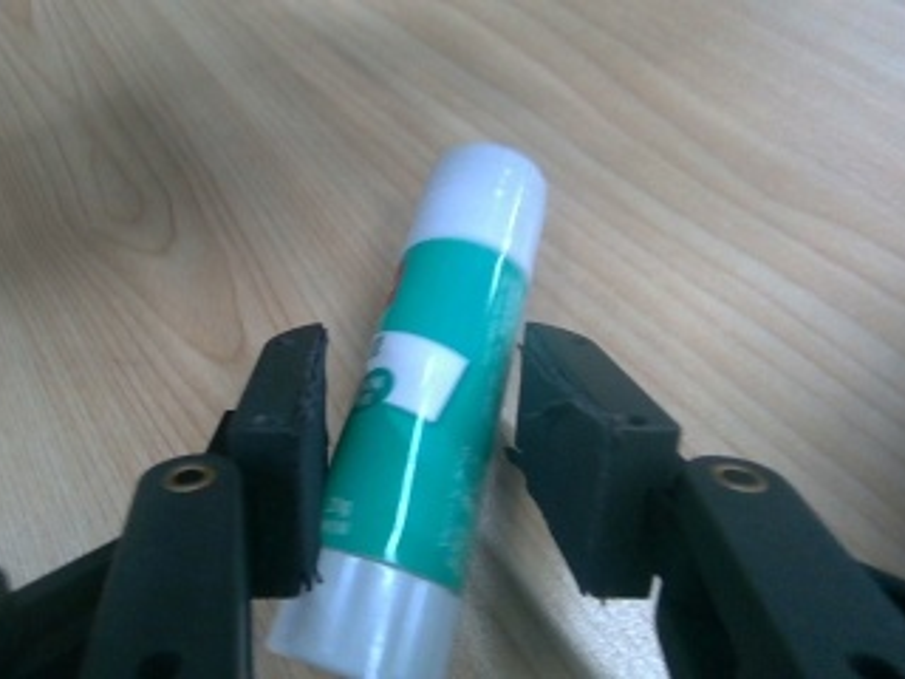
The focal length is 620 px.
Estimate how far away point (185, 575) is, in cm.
5.4
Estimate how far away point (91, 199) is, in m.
0.156
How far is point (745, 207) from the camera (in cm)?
14.1
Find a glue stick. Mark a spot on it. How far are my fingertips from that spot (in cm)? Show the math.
Where the fingertips would meet: pixel (421, 374), depth ≈ 11.2 cm
Glue stick: pixel (366, 626), depth ≈ 6.8 cm
Forward = object depth − fingertip depth = 6.8 − 11.2 = -4.4 cm
Right of the fingertips ≈ -1.0 cm
Down from the fingertips ≈ 2.6 cm
Total distance = √(forward² + right² + down²) = √((-4.4)² + (-1.0)² + 2.6²) = 5.2 cm
